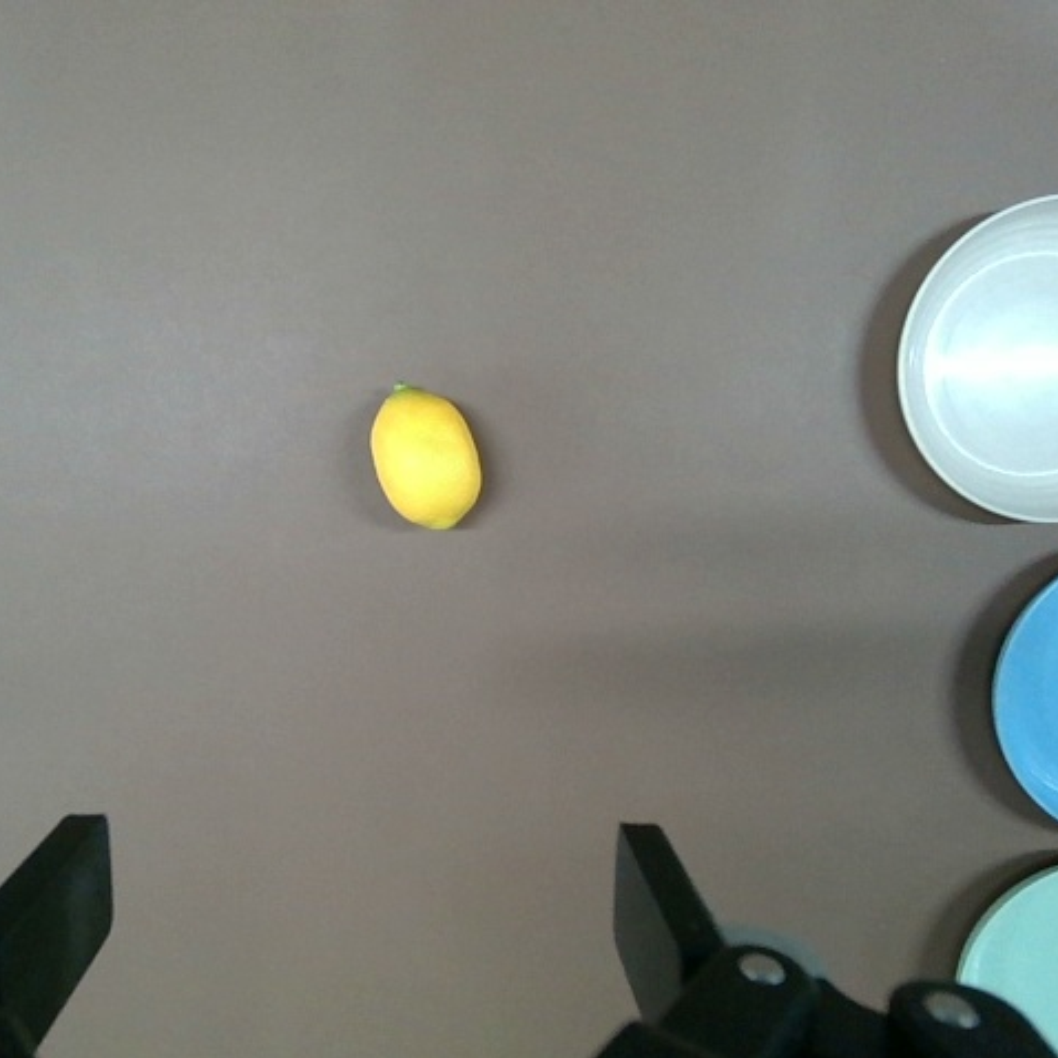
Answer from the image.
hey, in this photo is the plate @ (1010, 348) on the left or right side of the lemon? Right
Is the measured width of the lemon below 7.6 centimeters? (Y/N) Y
